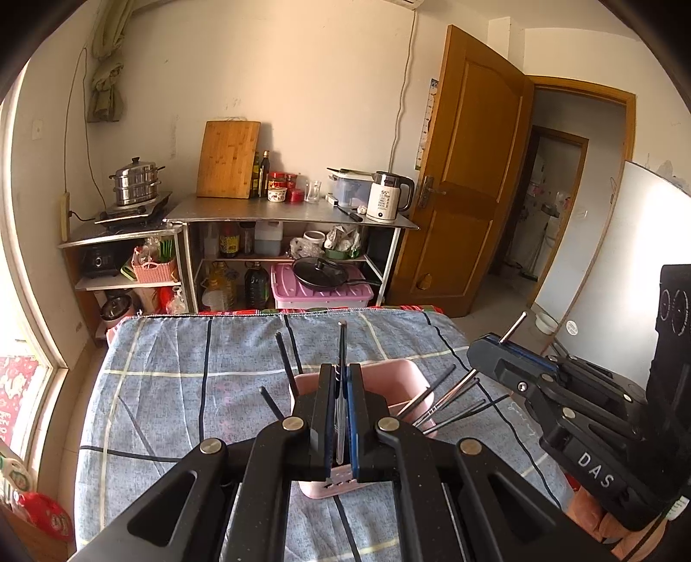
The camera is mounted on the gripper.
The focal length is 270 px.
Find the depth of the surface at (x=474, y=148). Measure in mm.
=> 1189 mm
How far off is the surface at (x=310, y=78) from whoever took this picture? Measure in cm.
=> 106.9 cm
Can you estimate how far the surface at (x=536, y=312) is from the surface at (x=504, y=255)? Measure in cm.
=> 94.7 cm
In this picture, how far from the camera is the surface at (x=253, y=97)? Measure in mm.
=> 1056 mm
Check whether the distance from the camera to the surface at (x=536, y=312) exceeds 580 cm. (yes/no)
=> no
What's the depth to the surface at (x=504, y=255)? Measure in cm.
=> 293.3 cm
